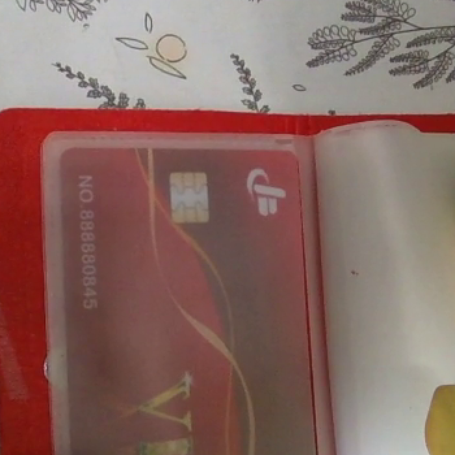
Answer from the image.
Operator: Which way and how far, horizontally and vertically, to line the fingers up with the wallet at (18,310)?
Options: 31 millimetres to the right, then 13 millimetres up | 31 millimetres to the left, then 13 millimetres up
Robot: 31 millimetres to the left, then 13 millimetres up
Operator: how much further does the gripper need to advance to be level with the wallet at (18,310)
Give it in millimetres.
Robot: 15 millimetres
